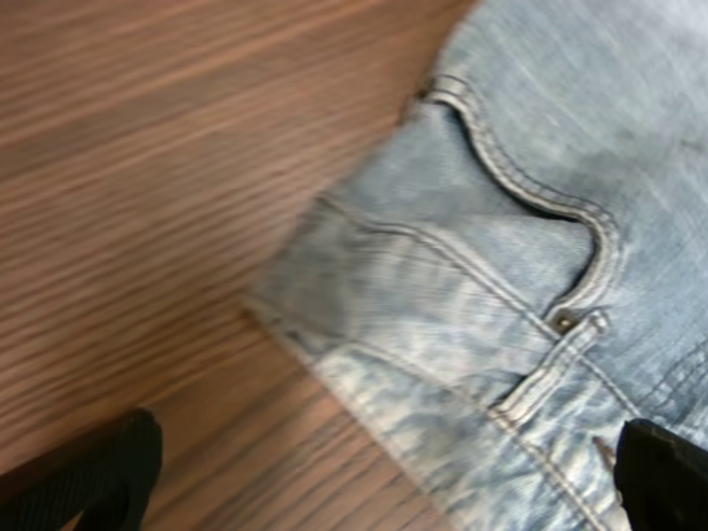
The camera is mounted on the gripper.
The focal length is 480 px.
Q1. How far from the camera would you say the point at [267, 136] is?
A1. Around 17.2 cm

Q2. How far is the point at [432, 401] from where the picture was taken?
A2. Around 17.4 cm

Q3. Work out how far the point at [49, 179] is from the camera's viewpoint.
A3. Around 16.1 cm

